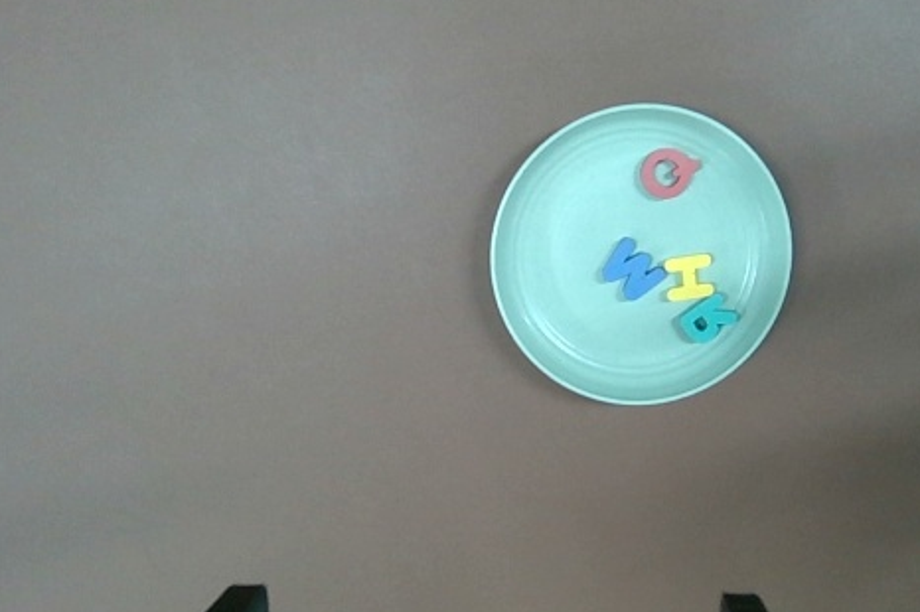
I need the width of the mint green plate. 19.7 cm
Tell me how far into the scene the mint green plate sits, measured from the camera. 51.7 cm
